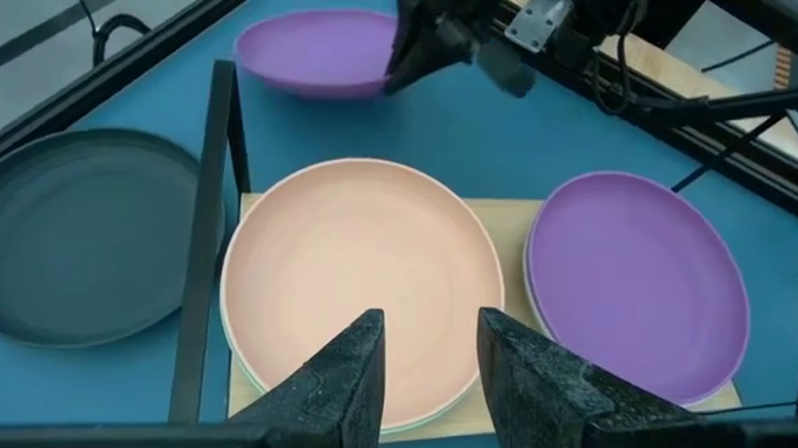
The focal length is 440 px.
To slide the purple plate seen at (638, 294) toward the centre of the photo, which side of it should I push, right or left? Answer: right
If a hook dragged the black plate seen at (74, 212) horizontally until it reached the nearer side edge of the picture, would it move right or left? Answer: left
